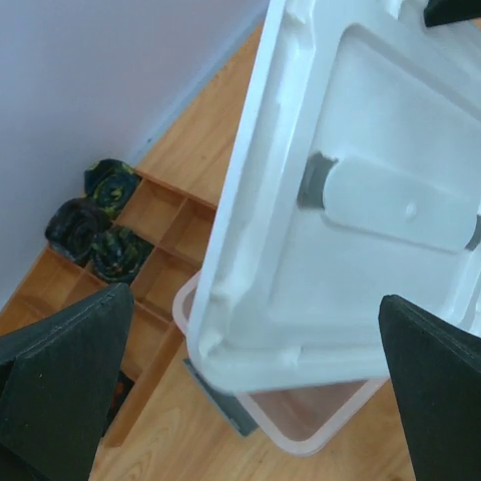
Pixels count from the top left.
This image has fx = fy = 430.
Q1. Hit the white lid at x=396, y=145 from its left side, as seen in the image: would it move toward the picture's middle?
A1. no

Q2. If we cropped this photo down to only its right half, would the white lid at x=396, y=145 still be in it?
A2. yes

